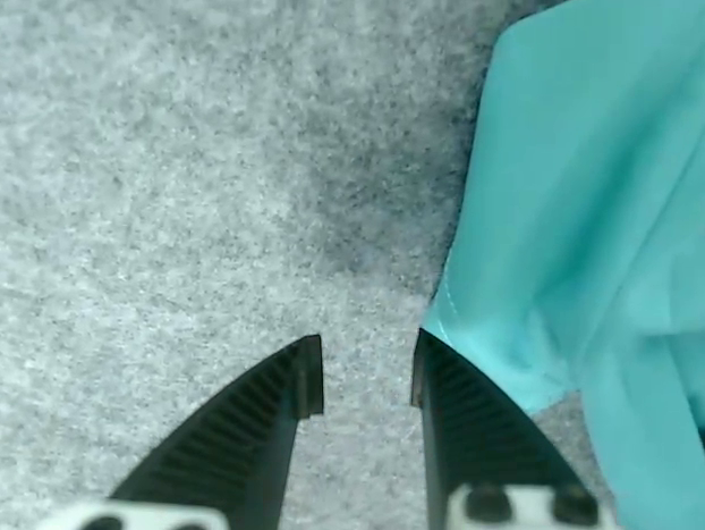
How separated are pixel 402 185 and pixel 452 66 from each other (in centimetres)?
3.0

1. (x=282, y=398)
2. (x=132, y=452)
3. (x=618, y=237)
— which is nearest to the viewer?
(x=282, y=398)

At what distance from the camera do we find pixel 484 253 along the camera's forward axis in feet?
0.461

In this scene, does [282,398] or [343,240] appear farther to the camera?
[343,240]

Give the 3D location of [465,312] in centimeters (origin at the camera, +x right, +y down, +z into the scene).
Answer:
(3.3, 1.4, 14.9)

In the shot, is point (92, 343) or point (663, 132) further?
point (92, 343)

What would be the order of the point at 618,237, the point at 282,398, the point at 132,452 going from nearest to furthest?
1. the point at 282,398
2. the point at 618,237
3. the point at 132,452

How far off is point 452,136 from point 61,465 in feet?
0.532

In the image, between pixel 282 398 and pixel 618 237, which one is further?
pixel 618 237

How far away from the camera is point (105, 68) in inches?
4.48

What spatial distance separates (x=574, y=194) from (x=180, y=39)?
0.336 feet

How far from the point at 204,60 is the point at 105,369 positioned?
95 millimetres

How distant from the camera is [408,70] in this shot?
11.8 centimetres

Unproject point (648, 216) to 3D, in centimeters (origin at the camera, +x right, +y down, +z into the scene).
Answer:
(7.4, -1.2, 12.8)

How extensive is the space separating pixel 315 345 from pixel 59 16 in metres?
0.092

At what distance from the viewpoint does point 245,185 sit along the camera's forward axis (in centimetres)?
12.9

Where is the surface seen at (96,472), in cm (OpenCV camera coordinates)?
(-8.6, 7.0, 17.3)

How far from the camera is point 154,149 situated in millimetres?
123

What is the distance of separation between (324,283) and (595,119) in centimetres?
8.1

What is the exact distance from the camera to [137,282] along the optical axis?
5.50 inches

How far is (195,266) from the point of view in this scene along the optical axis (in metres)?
0.139

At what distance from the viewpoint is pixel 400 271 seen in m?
0.144

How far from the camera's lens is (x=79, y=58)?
0.112 meters
